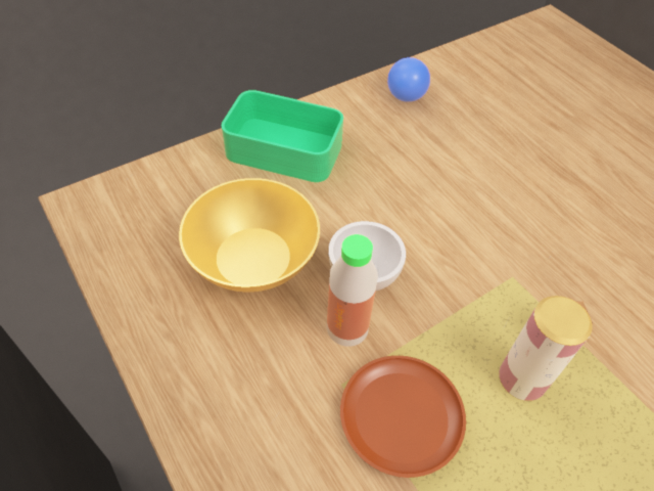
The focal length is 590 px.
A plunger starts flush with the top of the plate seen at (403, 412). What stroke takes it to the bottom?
approximately 1 centimeter

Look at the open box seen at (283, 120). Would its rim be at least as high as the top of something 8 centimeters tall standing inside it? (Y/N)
N

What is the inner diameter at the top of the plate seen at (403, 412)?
approximately 12 centimeters

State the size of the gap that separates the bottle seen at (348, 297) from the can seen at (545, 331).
approximately 15 centimeters

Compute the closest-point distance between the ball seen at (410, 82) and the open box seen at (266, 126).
approximately 12 centimeters

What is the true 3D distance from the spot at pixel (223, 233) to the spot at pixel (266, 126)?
approximately 22 centimeters

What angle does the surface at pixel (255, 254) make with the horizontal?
approximately 0°

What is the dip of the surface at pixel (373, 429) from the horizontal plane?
approximately 0°

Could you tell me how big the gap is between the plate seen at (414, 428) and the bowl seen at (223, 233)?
approximately 13 centimeters

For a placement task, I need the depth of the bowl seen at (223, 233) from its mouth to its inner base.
approximately 6 centimeters

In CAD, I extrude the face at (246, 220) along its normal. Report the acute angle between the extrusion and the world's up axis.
approximately 48°

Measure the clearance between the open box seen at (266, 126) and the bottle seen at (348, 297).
approximately 21 centimeters

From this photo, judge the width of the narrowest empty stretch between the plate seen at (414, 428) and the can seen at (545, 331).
approximately 5 centimeters

